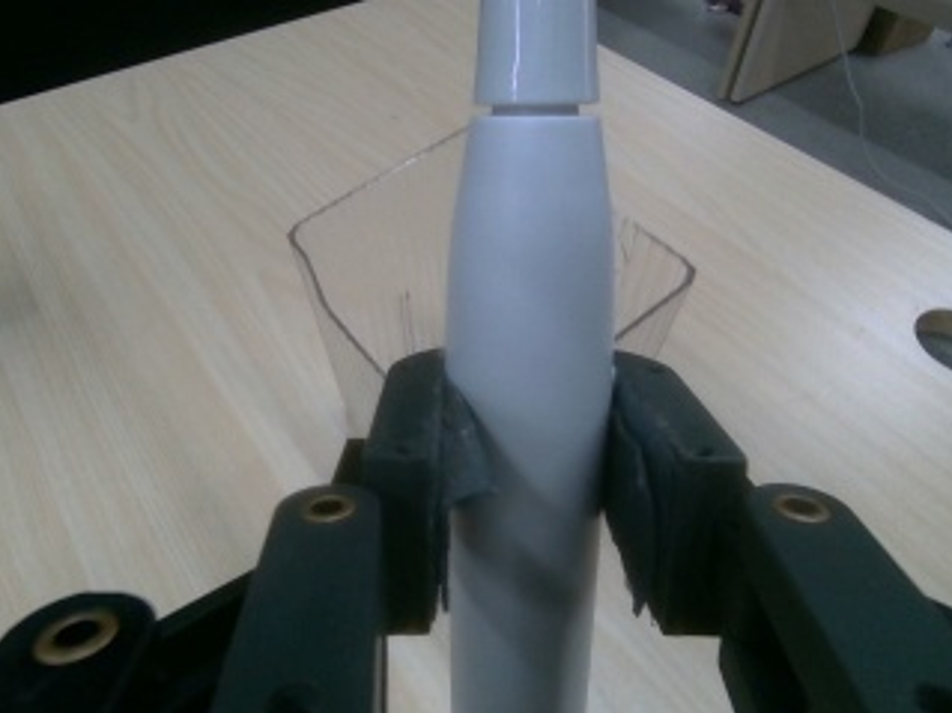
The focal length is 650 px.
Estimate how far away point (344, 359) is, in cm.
24.5
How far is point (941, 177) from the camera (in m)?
1.511
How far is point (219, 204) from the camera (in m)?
0.404
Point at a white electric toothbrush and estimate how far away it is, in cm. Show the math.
Pixel: (532, 252)
Edges: (448, 356), (610, 359)
Span in pixels = sqrt((610 - 448)^2 + (359 - 356)^2) = 162 px
Actual span: about 2.2 cm
Distance from the camera = focal length * actual span / span in pixels = 650 * 2.2 / 162 = 8.8 cm
